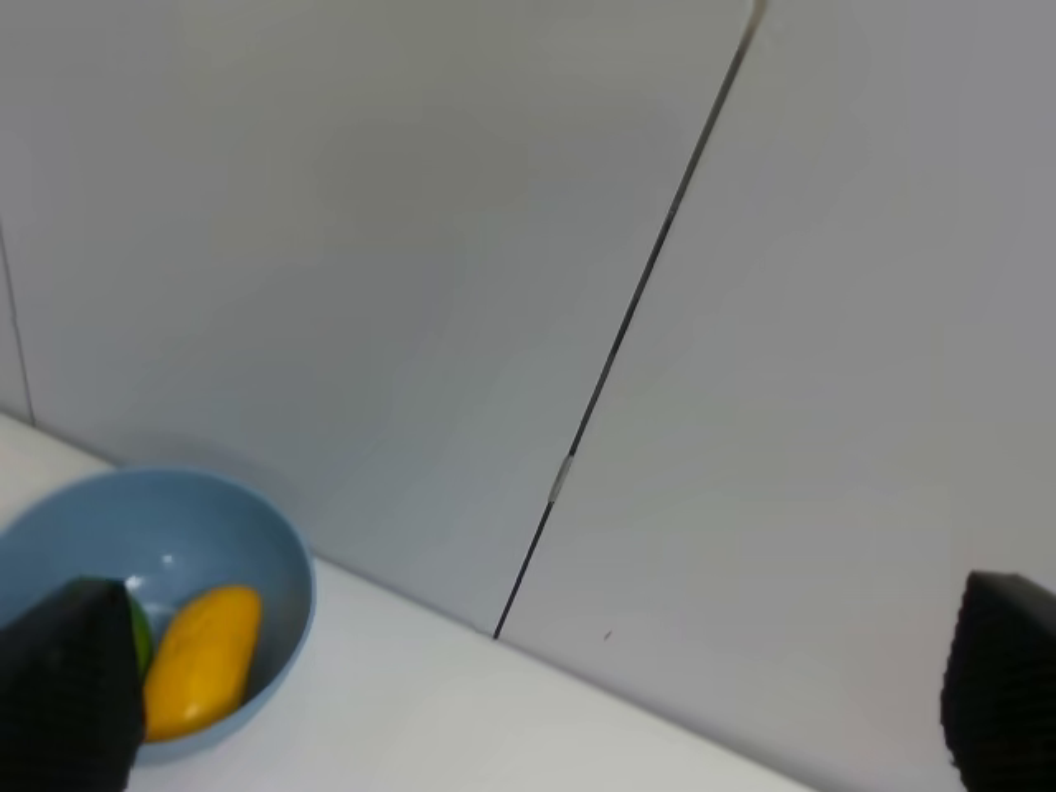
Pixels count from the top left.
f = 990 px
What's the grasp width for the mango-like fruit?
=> 5.6 cm.
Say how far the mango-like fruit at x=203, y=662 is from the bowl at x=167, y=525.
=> 12.1 cm.
